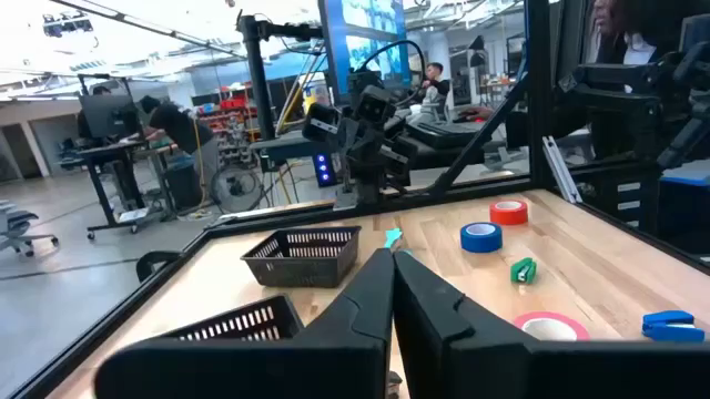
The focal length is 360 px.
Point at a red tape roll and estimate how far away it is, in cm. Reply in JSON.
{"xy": [508, 211], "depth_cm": 55.1}
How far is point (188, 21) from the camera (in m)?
3.899
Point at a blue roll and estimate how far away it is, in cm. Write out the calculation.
Pixel: (482, 234)
Edge pixels: (460, 238), (501, 238)
Span in pixels = 501 − 460 = 41 px
Physical span ≈ 5.4 cm
Distance = focal length × physical span / span in pixels = 360 × 5.4 / 41 = 47.4 cm
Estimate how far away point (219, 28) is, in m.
3.985
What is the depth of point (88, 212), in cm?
416.1
